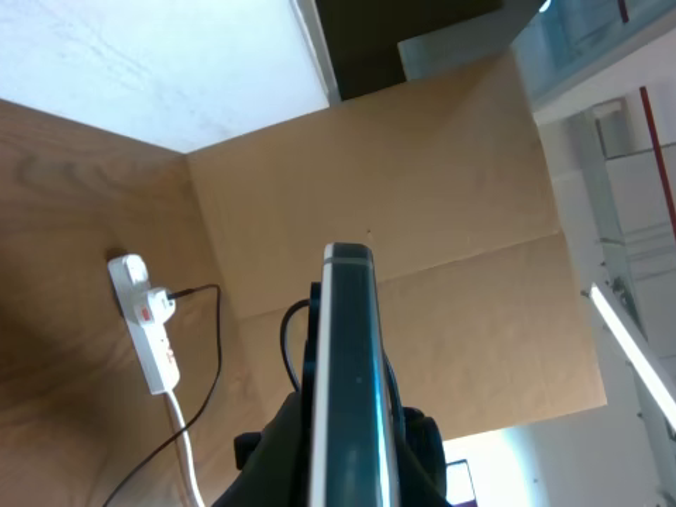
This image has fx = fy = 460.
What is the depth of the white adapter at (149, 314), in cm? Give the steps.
Real size ~ 20.6 cm
Opposite edges: (129, 255), (175, 385)
Size in the image = sqrt((175 - 129)**2 + (385 - 255)**2) = 138 px
Distance from the camera = focal length * real size / size in the image = 460 * 20.6 / 138 = 68.7 cm
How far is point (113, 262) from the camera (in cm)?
64.6
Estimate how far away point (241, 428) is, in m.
0.938
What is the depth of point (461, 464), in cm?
283.9
